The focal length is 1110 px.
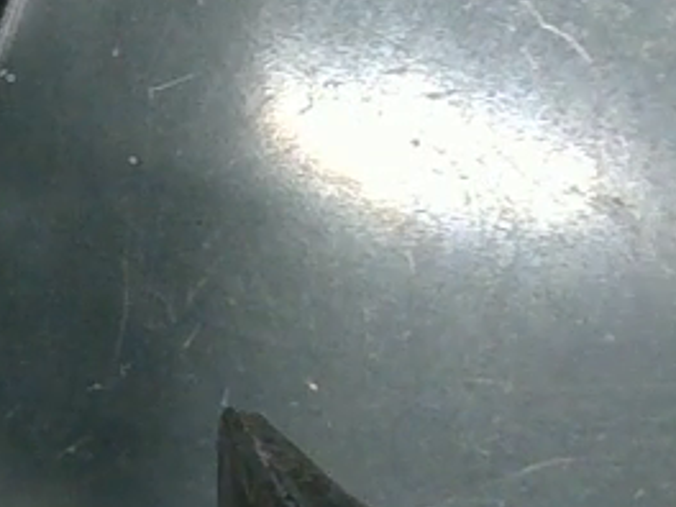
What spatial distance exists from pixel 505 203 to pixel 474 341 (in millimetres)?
23

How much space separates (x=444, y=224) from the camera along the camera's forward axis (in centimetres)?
18.9

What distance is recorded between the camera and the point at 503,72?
187 millimetres

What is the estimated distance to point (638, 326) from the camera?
0.196 metres

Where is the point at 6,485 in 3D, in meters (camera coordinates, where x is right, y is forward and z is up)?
(-0.057, 0.185, -0.040)

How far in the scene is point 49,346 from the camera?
0.599ft

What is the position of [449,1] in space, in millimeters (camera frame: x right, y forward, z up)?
(16, 184, 40)

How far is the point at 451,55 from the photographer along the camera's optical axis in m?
0.186

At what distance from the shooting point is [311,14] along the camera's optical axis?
0.182 m

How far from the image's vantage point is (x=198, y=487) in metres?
0.190

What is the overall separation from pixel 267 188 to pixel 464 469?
0.193 ft

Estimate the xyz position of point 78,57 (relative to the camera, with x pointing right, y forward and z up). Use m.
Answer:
(-0.042, 0.177, 0.032)

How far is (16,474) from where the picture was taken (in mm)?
185

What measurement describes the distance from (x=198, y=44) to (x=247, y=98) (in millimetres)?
12

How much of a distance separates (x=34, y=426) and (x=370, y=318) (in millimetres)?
60

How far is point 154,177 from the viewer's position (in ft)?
0.595

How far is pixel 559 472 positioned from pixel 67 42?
0.359ft
